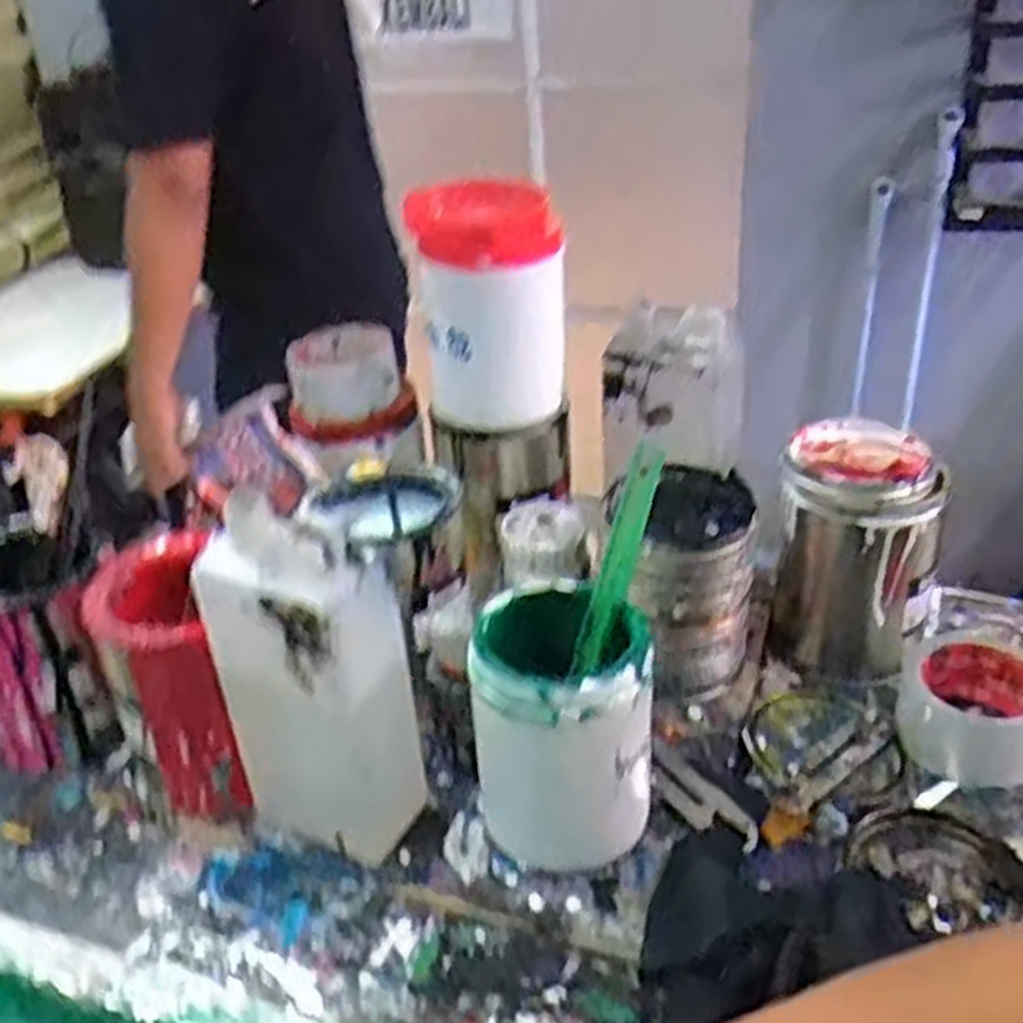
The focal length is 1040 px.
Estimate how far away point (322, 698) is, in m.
0.570
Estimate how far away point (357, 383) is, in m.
0.793
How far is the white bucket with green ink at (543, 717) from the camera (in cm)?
60.5
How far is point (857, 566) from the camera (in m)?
0.708
